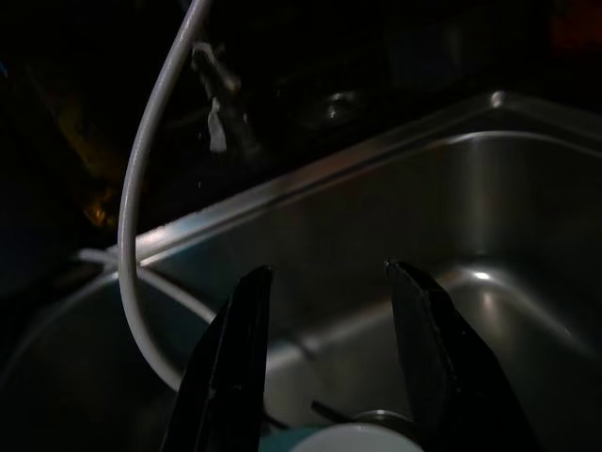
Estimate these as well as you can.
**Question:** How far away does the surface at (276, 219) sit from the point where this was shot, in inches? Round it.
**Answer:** The depth is 14 in.

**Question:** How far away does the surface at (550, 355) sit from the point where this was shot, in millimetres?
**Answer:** Close to 391 mm.

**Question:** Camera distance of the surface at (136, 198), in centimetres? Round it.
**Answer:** The surface at (136, 198) sits about 26 cm away.

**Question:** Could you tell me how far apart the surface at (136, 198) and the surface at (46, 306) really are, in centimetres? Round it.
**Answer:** Looks like 18 cm.

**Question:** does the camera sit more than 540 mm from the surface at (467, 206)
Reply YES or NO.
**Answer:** NO

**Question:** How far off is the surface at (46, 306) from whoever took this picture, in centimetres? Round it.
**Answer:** Its depth is about 35 cm.

